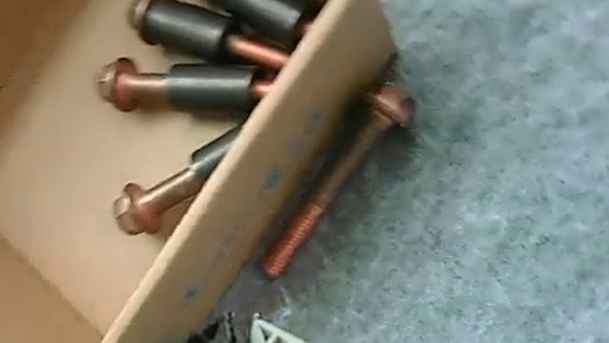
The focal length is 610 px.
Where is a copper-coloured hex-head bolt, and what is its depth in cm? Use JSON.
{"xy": [392, 107], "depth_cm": 19.2}
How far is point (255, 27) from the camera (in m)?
0.223
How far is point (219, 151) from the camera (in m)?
0.211
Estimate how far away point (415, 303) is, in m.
0.198
